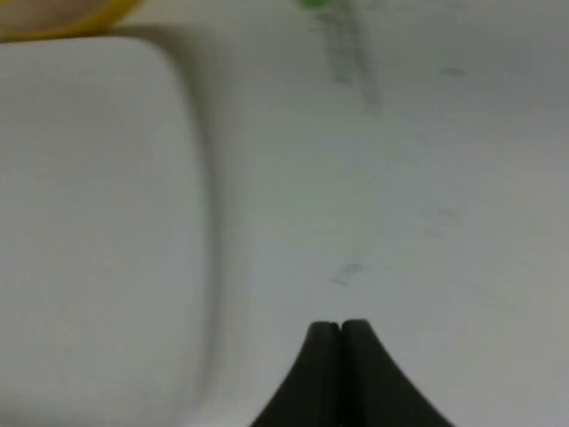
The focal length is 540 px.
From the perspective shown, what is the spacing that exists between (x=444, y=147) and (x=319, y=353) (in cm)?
19.5

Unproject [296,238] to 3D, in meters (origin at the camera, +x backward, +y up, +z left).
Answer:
(-0.293, -0.013, -0.007)

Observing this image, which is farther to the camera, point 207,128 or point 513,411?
point 207,128

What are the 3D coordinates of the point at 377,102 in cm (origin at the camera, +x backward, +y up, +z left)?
(-28.4, 5.9, -4.9)

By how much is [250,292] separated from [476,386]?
0.13 meters

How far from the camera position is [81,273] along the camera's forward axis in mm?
335

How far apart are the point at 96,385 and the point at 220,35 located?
0.22 m

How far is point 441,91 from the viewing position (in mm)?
274

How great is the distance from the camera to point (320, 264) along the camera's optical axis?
11.30 inches

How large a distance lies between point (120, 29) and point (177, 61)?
4.6 cm

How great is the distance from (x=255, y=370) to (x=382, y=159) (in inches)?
5.27

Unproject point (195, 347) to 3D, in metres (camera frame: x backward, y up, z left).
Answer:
(-0.308, -0.076, 0.050)

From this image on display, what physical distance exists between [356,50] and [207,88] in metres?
0.09

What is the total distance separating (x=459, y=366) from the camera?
0.26 m

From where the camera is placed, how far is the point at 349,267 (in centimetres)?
28.1

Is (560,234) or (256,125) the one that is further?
(256,125)

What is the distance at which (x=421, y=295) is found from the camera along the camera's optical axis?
26.8 centimetres

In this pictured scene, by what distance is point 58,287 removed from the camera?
0.34 m

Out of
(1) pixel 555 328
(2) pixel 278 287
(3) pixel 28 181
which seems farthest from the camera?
(3) pixel 28 181

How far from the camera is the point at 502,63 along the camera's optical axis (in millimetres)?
265

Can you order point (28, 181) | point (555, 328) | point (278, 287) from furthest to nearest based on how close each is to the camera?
point (28, 181) → point (278, 287) → point (555, 328)

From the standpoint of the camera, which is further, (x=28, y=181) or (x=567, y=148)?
(x=28, y=181)

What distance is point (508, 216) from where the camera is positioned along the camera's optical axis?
0.26 metres
